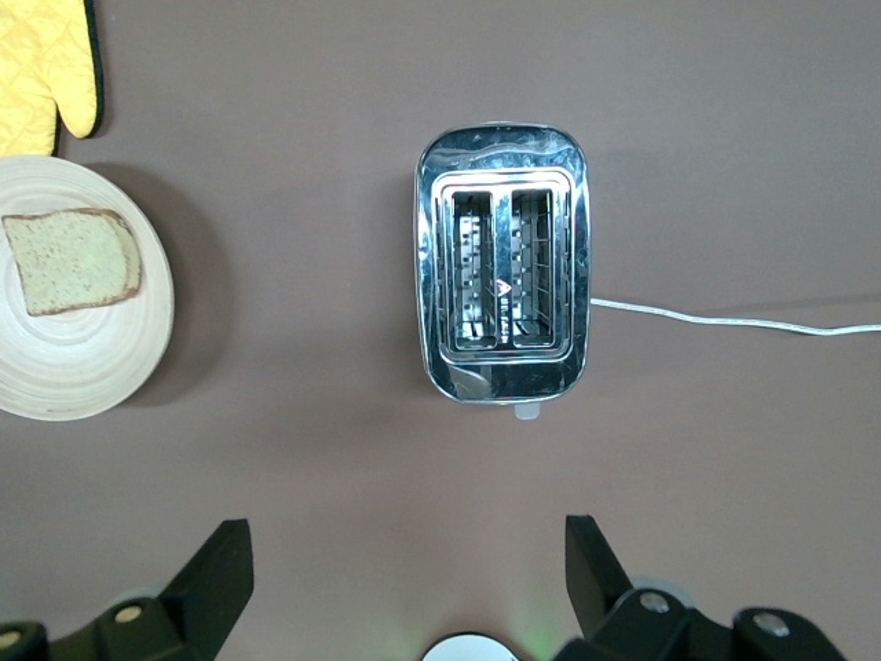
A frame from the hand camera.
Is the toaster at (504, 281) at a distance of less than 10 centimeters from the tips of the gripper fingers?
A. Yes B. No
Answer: B
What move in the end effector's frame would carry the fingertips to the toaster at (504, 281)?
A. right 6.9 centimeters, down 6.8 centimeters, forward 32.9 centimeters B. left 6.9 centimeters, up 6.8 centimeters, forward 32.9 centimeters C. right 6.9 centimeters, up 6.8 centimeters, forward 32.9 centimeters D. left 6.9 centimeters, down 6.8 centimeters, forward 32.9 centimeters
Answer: C
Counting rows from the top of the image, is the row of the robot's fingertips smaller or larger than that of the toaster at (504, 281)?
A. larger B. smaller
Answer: A
